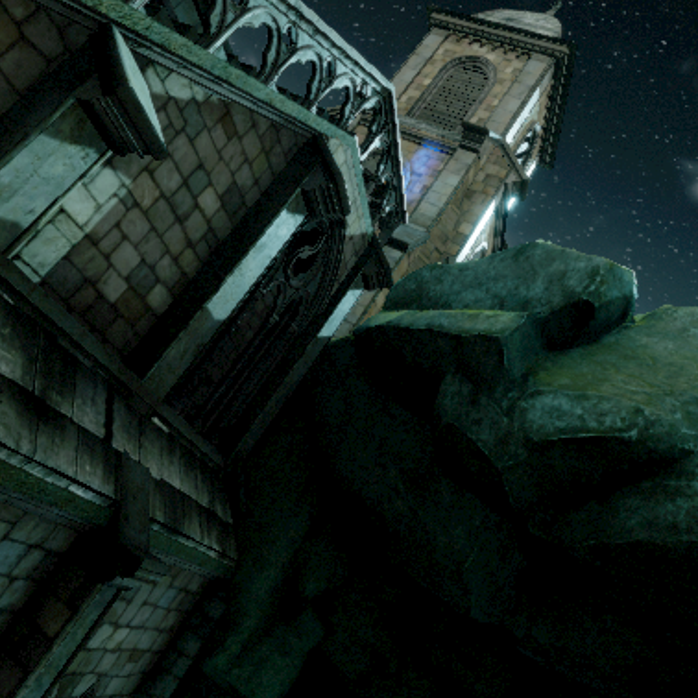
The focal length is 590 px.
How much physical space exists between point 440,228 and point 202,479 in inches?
433

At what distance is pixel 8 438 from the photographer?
5.13 m

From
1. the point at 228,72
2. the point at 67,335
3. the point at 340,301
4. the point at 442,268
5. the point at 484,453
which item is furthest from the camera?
the point at 340,301

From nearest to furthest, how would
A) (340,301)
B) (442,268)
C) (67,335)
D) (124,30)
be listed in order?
(124,30) → (67,335) → (442,268) → (340,301)

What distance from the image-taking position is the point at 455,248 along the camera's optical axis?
17.4 meters

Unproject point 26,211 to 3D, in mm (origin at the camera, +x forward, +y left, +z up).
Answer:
(5295, 2722, 1173)

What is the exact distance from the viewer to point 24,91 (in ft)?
17.4

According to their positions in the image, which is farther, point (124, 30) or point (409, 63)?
point (409, 63)

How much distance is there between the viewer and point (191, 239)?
25.7ft

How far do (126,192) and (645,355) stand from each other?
6547 millimetres

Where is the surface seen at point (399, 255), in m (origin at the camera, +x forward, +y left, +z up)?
(16.00, -1.46, 2.52)

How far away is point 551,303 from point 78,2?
614 cm

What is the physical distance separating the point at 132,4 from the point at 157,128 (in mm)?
1158

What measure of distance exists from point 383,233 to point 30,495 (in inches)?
353

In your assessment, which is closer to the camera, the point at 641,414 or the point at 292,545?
the point at 641,414

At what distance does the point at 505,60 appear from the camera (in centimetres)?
2106

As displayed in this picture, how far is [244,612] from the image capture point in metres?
10.1

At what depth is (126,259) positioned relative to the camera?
7045 mm

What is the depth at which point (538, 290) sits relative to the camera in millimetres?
8164

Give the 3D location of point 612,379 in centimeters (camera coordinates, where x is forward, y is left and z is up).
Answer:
(716, -332, -38)

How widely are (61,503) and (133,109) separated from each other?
3.74 metres

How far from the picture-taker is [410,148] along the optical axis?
1858 centimetres

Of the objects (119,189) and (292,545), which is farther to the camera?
(292,545)
